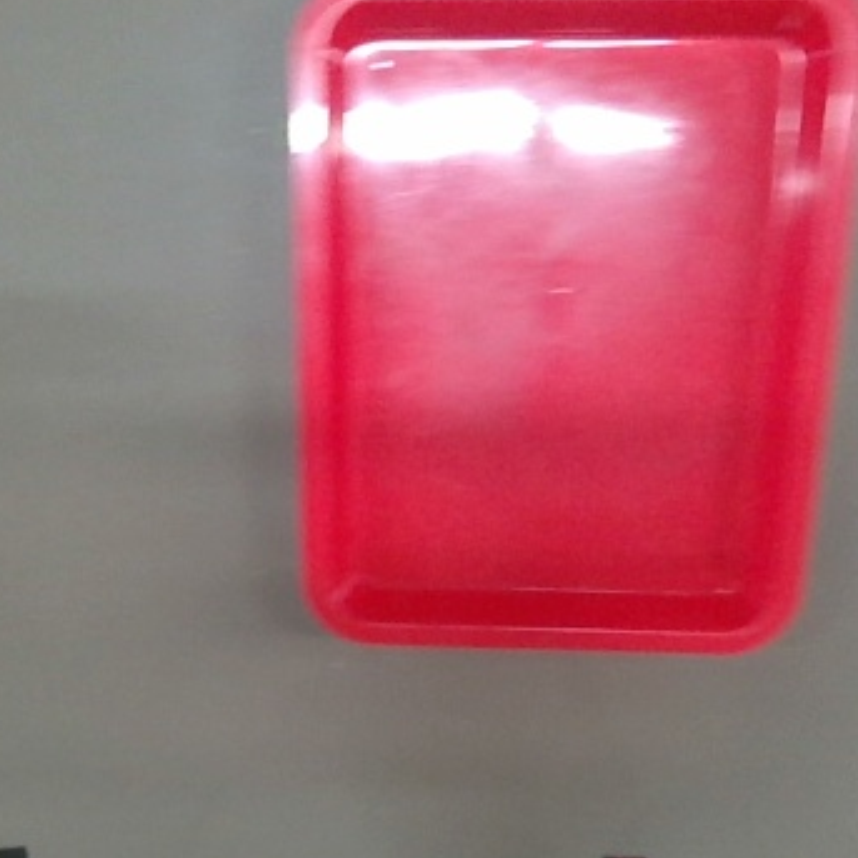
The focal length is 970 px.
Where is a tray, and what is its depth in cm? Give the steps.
Location: (574, 181)
Opposite edges: (301, 310), (836, 310)
Span in the image = 836 - 301 = 535 px
True span ≈ 26.2 cm
Distance = focal length × true span / span in the image = 970 × 26.2 / 535 = 47.5 cm
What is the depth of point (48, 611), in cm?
56.8
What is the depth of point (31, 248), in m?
0.509
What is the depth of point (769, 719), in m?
0.559
